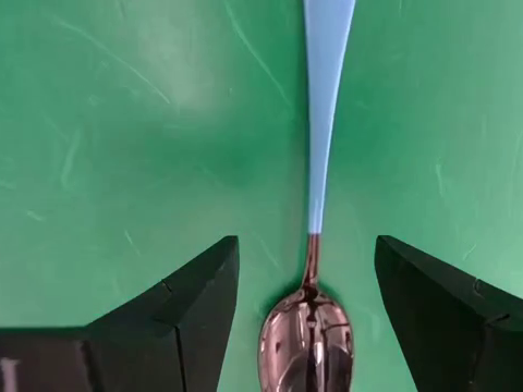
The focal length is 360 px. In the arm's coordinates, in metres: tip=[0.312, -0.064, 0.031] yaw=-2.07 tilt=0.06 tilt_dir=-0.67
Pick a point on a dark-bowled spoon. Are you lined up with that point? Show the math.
Dark-bowled spoon: pixel (307, 326)
Going straight down, the gripper lands at: (308, 216)
Offset right in the picture ≈ 0.000 m
Offset up in the picture ≈ -0.040 m
Picture right, in the arm's axes = (cos(yaw), sin(yaw)) = (cos(-2.07), sin(-2.07)) = (-0.479, -0.878)
Picture up, in the arm's axes = (-sin(yaw), cos(yaw)) = (0.878, -0.479)
Move = offset right * picture right + offset up * picture up = 0.000 * (-0.479, -0.878) + (-0.040) * (0.878, -0.479) = (-0.035, 0.019) m
New position = tip + move = (0.312, -0.064) + (-0.035, 0.019) = (0.277, -0.045) m
Length of the move = sqrt((-0.035)^2 + 0.019^2) = 0.040 m
Lined up (within 0.02 m)? 0.040 >= 0.02, so no
